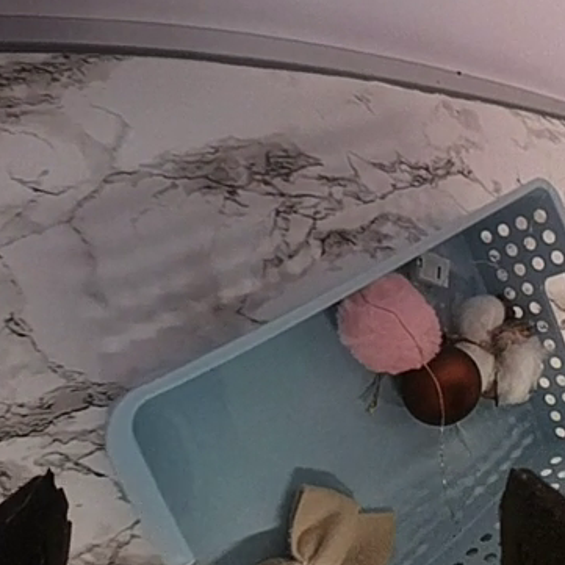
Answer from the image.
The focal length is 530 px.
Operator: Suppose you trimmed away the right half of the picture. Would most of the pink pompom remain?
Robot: no
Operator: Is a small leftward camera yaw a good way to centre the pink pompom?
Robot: no
